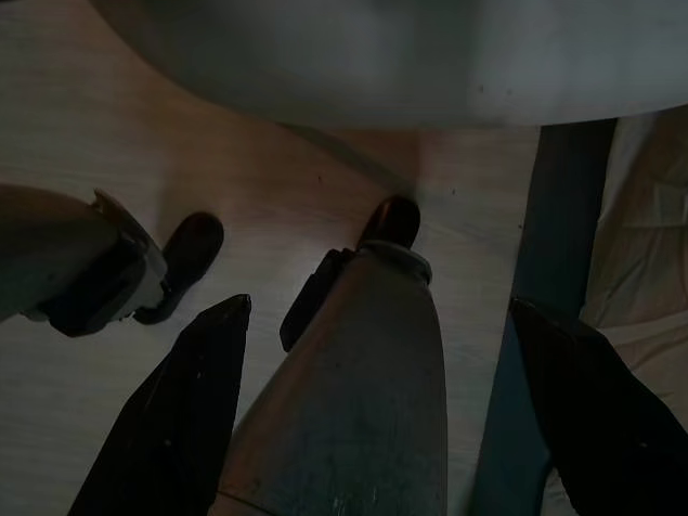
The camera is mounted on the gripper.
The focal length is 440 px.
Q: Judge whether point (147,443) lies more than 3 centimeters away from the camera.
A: yes
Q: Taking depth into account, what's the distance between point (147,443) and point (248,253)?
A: 59.7 centimeters
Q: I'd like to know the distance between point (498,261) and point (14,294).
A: 56.4 centimeters
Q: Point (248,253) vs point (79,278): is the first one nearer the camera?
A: no
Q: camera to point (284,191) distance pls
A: 62.7 centimeters
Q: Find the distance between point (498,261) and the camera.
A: 63.6 centimeters
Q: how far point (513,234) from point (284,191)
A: 33.3 centimeters
